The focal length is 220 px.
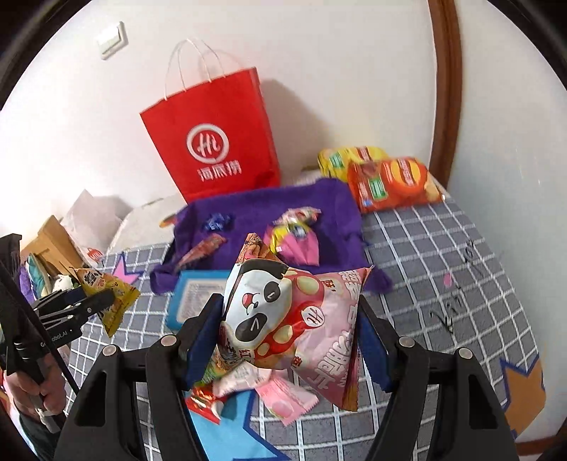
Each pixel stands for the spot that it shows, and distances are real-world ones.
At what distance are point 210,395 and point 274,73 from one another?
57.5 cm

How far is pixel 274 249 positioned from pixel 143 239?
0.372 metres

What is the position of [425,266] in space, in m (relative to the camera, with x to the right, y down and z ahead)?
(0.211, 0.038, 0.284)

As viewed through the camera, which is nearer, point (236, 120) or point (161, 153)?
point (236, 120)

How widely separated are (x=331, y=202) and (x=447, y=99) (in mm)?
445

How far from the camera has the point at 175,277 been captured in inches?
12.38

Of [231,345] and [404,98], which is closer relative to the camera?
[231,345]

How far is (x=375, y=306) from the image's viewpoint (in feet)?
0.866

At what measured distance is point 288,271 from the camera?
100mm

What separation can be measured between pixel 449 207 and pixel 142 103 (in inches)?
29.24

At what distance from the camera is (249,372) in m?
0.209

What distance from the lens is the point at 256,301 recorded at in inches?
3.51

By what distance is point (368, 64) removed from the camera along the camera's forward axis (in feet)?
1.143

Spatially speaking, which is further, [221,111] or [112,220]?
[112,220]

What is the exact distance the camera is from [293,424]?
0.180 m

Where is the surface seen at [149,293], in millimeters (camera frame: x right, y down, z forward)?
(-258, 97, 340)

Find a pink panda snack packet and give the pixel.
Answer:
[293, 319]

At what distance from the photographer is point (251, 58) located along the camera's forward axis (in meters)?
0.338
